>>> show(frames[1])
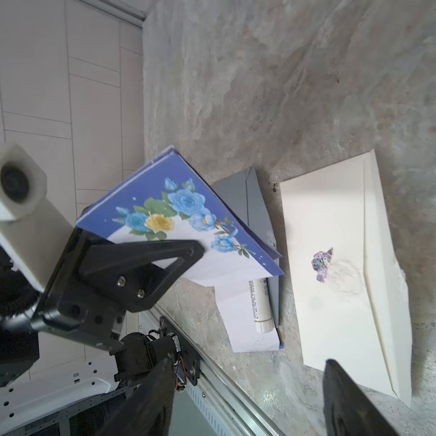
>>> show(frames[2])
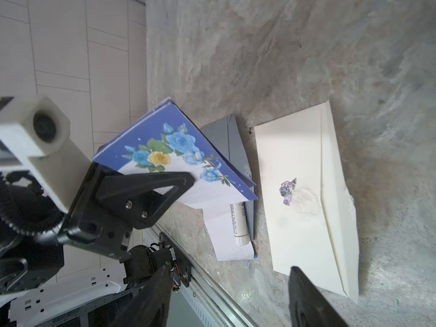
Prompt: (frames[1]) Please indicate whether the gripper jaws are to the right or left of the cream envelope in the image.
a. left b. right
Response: a

